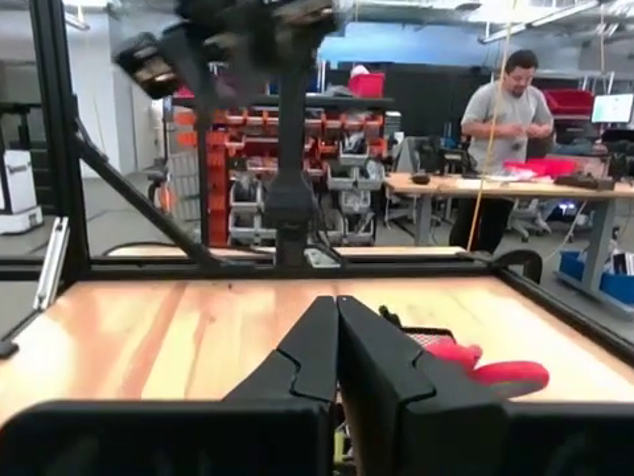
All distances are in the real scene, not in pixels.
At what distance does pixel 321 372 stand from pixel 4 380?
0.49 meters

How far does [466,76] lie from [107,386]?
15.326ft

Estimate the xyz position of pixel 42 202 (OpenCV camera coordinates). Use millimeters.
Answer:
(-2555, -327, 3793)

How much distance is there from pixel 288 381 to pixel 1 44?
516.6 centimetres

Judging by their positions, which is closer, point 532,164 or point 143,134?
point 532,164

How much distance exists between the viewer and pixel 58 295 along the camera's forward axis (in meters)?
0.61

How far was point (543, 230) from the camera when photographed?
13.737 ft

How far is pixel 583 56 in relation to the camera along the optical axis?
4.96 m

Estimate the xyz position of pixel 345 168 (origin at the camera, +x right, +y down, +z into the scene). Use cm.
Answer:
(14.8, -37.0, 228.7)

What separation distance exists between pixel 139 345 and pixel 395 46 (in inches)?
188.26

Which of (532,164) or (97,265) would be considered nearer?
(97,265)

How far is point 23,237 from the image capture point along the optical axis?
136.17 inches

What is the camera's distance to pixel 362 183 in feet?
7.47

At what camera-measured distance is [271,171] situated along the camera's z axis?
89.89 inches

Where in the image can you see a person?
[513, 126]

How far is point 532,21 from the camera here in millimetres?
4821

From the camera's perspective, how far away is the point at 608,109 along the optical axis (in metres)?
4.33

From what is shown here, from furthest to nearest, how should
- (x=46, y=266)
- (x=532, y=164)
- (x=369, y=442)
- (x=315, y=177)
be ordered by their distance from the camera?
(x=532, y=164) → (x=315, y=177) → (x=46, y=266) → (x=369, y=442)
